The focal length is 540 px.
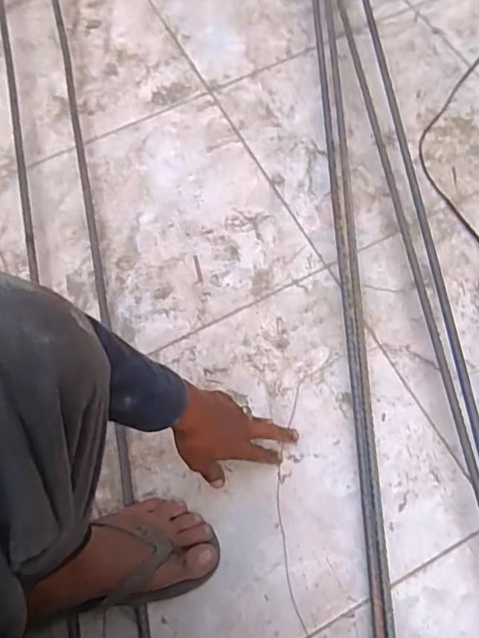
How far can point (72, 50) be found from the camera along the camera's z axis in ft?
3.55

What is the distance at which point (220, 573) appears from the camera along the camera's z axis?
1.978ft

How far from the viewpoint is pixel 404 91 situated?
896mm

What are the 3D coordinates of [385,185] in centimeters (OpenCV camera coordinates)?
(22.8, -19.8, 81.7)

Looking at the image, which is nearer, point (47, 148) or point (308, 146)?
point (308, 146)

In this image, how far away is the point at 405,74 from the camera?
91.5 centimetres

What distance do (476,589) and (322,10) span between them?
0.95 meters

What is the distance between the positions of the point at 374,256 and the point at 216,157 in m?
0.31

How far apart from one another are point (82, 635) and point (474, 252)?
0.68 metres

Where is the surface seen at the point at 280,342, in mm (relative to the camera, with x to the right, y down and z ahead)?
(61, 34, 726)

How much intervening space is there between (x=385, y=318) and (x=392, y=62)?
19.21 inches

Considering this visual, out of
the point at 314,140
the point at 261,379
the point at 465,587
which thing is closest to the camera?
the point at 465,587

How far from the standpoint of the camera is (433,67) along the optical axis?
3.008ft

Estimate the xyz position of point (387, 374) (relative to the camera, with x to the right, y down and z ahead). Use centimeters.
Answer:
(19.5, 7.4, 67.2)

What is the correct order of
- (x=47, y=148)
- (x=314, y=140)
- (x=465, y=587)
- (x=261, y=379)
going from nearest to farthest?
(x=465, y=587) < (x=261, y=379) < (x=314, y=140) < (x=47, y=148)

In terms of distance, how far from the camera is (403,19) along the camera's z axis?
0.98 metres

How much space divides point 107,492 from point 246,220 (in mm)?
423

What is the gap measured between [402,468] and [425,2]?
33.71 inches

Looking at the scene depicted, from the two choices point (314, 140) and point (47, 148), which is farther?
point (47, 148)

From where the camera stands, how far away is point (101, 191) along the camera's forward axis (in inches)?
35.93

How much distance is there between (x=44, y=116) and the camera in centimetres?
100.6

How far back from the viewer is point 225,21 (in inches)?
41.94

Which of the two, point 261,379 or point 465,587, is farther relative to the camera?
point 261,379
